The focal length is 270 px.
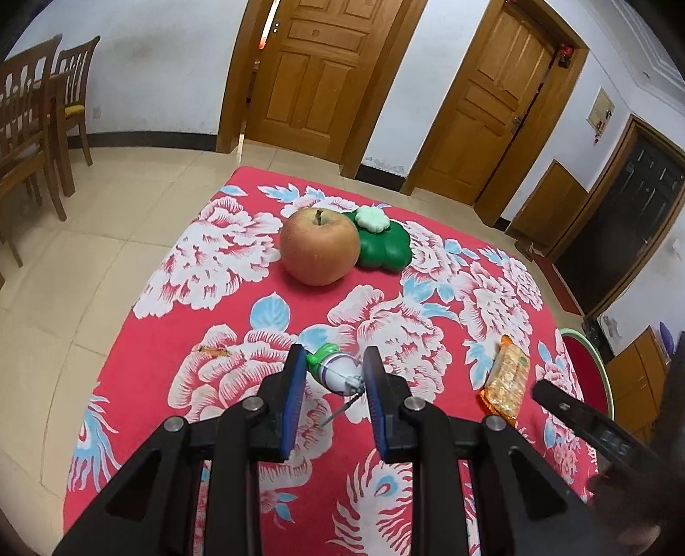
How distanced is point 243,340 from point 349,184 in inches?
65.72

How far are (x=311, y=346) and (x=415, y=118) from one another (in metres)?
1.749

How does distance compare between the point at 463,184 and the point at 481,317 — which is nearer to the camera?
the point at 481,317

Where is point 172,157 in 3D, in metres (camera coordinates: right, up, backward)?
(-1.094, 0.787, -1.359)

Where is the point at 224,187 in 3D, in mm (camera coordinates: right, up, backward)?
(-153, 118, -311)

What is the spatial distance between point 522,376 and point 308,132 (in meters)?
1.965

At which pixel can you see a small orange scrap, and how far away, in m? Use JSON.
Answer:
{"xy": [212, 350], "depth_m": 0.167}

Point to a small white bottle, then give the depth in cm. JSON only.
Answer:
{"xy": [338, 374], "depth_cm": 11.4}

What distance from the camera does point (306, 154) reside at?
6.123 ft

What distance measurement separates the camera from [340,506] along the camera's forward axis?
0.391ft

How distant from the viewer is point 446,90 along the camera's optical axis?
1.320 metres

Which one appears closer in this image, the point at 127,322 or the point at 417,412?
the point at 417,412

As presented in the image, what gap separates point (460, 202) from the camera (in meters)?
2.262

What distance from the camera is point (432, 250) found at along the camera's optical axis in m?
0.356

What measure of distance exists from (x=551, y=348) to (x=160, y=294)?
479mm

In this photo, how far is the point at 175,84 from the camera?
1118mm

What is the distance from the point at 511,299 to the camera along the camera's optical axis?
344 millimetres

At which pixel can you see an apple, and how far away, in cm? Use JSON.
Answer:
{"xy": [318, 246], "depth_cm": 20.2}

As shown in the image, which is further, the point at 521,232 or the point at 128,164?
the point at 521,232

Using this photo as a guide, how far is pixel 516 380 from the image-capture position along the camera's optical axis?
20.8 centimetres
